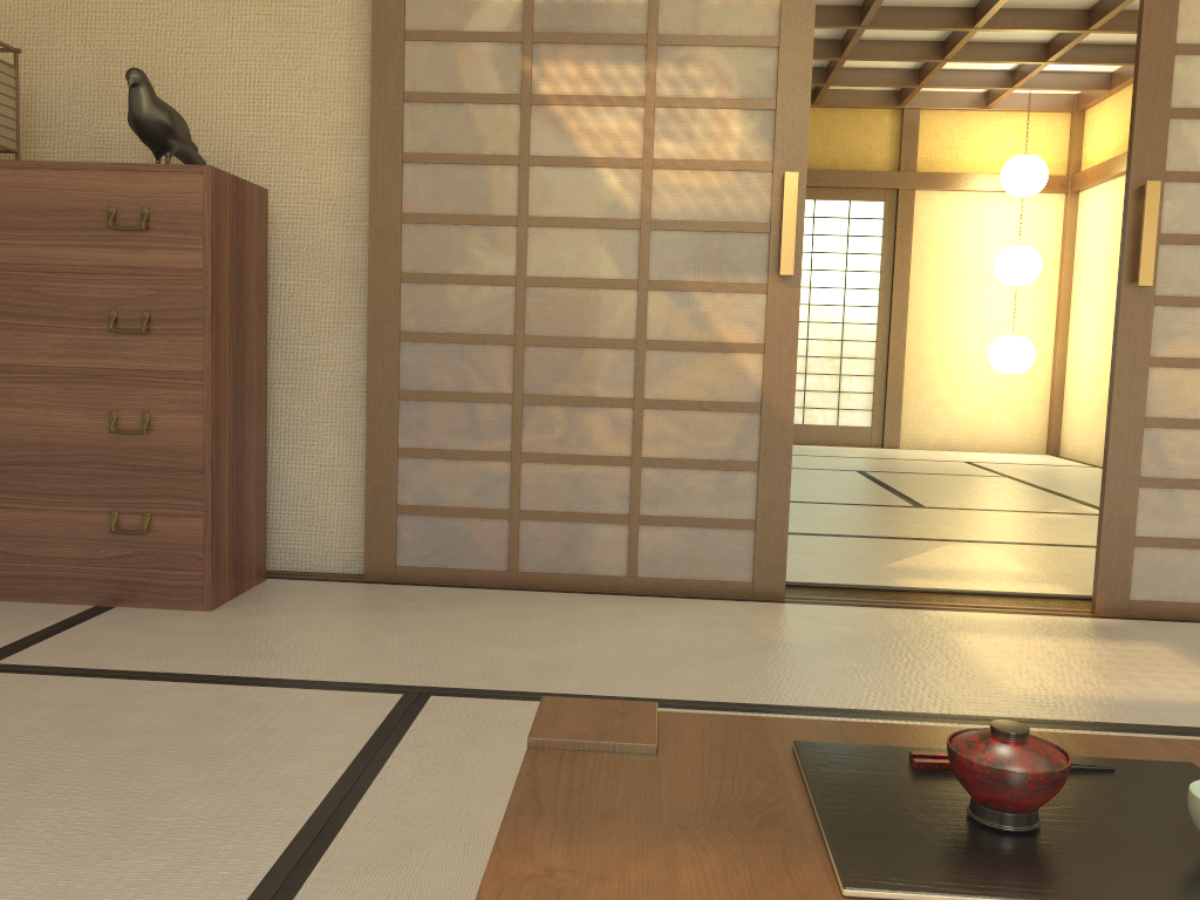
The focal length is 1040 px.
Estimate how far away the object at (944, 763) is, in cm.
102.3
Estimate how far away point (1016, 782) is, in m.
0.854
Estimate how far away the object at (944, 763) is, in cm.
101.0
